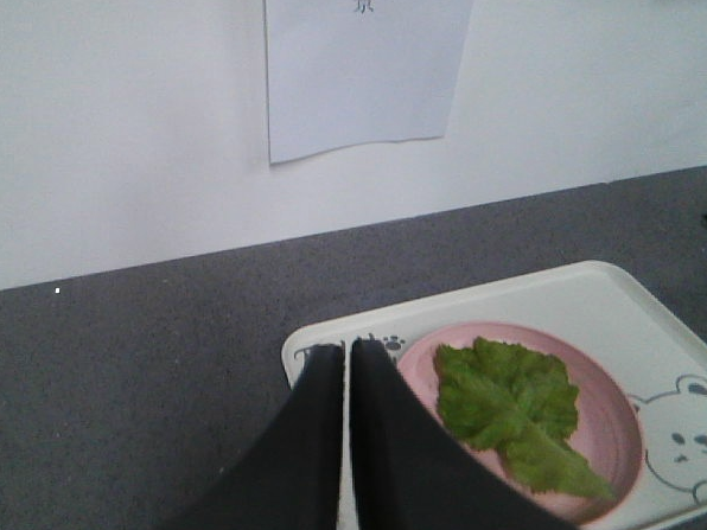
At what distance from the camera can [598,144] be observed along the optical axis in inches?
30.08

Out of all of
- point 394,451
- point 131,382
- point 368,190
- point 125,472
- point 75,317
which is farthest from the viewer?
point 368,190

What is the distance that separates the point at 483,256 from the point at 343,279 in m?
0.167

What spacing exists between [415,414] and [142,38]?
0.520 metres

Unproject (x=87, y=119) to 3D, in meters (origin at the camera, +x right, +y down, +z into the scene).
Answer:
(-0.252, -0.138, 0.547)

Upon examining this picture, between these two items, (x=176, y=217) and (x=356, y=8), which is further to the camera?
(x=176, y=217)

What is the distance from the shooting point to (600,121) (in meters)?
0.740

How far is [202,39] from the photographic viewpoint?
530 millimetres

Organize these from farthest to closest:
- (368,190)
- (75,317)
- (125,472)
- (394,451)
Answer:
(368,190)
(75,317)
(125,472)
(394,451)

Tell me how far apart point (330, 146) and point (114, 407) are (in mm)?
335

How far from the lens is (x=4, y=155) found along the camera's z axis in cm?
54.6

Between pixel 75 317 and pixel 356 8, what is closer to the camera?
pixel 356 8

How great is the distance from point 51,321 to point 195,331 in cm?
14.9

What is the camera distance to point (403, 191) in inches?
28.28

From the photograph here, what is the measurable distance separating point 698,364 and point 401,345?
274 mm

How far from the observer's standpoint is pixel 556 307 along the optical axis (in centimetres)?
61.8

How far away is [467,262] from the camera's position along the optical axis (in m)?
0.678

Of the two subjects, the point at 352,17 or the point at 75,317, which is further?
the point at 75,317

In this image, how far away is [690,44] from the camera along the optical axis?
27.73 inches

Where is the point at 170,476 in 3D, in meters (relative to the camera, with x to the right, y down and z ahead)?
(-0.144, 0.166, 0.472)

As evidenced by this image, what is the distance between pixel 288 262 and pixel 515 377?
286 mm

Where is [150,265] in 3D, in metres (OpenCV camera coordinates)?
(-0.233, 0.000, 0.672)

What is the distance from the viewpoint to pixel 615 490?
45.0cm
